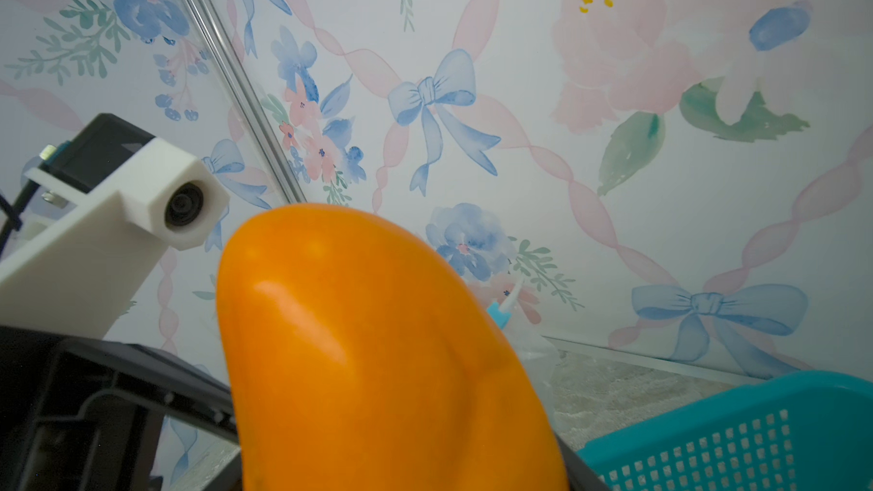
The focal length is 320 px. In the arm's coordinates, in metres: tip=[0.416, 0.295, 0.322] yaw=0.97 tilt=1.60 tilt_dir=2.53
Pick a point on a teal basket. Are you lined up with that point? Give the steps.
Teal basket: pixel (767, 464)
Spot straight below the gripper: (413, 441)
Gap right in the picture ≈ 0.222 m
Gap up in the picture ≈ 0.115 m, ignoring height (the point only appears below the landing spot because of the viewpoint)
Picture right, in the arm's axes = (cos(yaw), sin(yaw)) = (cos(0.97), sin(0.97)) = (0.565, 0.825)
Picture up, in the arm's axes = (-sin(yaw), cos(yaw)) = (-0.825, 0.565)
Move = gap right × picture right + gap up × picture up = 0.222 × (0.565, 0.825) + 0.115 × (-0.825, 0.565) = (0.031, 0.248) m
New position = tip + move = (0.416, 0.295) + (0.031, 0.248) = (0.447, 0.543) m
Length of the move = √(0.031² + 0.248²) = 0.250 m
Lined up (within 0.02 m)? 0.250 ≥ 0.02, so no
